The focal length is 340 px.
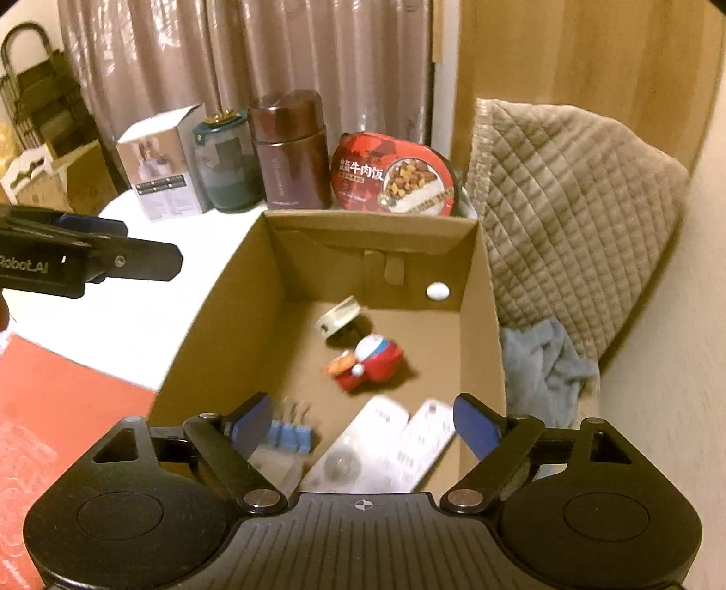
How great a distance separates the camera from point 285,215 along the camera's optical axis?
32.3 centimetres

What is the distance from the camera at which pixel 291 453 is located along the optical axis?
0.902ft

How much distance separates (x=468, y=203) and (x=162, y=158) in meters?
0.512

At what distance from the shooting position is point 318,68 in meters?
1.123

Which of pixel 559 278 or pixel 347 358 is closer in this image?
pixel 347 358

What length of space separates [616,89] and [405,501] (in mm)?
631

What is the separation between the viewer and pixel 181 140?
1.534ft

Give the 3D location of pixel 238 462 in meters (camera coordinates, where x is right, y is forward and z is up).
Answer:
(-0.028, 0.067, -0.037)

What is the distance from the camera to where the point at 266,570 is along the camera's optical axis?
0.119 feet

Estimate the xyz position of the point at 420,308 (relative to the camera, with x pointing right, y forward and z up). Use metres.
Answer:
(0.066, 0.391, -0.016)

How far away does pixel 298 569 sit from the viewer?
37 millimetres

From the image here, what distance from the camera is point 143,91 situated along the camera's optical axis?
1202mm

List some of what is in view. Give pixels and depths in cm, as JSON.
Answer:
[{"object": "blue clip", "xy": [290, 435], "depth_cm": 28.0}, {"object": "grey cloth", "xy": [545, 366], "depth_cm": 54.4}, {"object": "white plug adapter", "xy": [339, 315], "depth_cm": 34.1}, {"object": "open cardboard box", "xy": [485, 292], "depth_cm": 25.8}]

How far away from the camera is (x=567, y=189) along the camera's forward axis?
18.05 inches

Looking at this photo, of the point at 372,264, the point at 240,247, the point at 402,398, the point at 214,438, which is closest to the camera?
the point at 214,438

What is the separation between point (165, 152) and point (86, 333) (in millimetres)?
316

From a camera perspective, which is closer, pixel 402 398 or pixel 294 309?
pixel 402 398

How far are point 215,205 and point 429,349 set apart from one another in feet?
1.470
